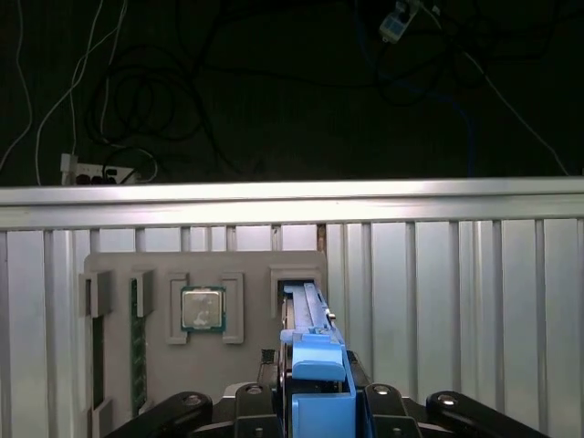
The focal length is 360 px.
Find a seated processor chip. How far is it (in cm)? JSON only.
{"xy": [202, 309], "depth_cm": 29.7}
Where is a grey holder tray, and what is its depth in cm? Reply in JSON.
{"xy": [247, 268], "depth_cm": 31.0}
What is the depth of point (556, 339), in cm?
32.6
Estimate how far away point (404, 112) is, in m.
1.146
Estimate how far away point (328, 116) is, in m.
1.136
